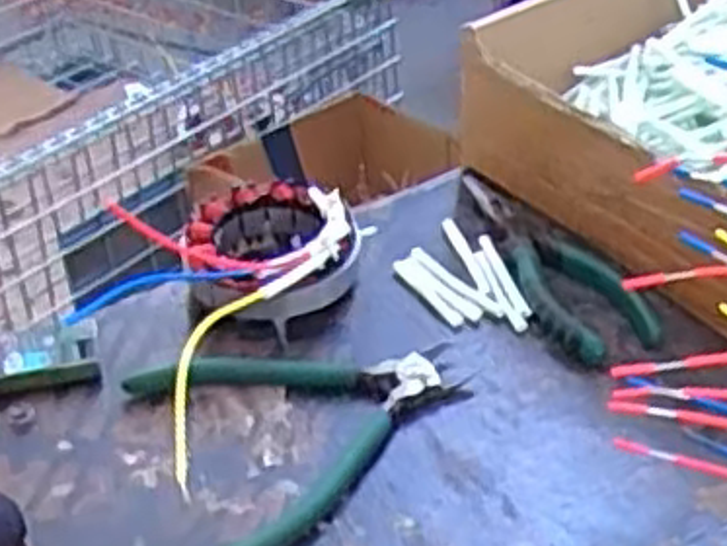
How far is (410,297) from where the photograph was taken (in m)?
0.605

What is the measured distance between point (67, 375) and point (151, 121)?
0.688 m

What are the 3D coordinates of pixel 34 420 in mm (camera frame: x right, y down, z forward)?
(-144, 64, 541)

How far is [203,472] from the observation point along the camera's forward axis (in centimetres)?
51.7

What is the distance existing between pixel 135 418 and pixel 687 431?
0.244 meters

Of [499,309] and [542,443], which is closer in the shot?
[542,443]

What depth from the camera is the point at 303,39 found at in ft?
4.539

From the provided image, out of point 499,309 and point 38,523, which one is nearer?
point 38,523

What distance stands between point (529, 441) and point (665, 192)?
0.150m

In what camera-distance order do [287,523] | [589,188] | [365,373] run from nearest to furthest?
[287,523] < [365,373] < [589,188]

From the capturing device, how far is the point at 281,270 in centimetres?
55.8

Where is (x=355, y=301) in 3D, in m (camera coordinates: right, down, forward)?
(-0.003, 0.014, 0.598)

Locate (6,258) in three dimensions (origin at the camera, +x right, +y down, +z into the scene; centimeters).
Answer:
(-32.7, -1.5, 112.8)

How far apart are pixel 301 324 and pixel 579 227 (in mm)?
162

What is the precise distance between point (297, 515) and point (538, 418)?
11.9cm

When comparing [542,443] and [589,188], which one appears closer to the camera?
[542,443]

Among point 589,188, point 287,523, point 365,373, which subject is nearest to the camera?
point 287,523

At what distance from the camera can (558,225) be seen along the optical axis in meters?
0.648

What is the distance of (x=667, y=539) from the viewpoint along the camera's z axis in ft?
1.586

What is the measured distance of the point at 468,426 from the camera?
53.2cm

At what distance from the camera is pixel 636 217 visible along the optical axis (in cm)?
60.0

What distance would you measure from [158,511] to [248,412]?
0.204ft

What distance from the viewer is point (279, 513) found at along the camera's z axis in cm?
49.4
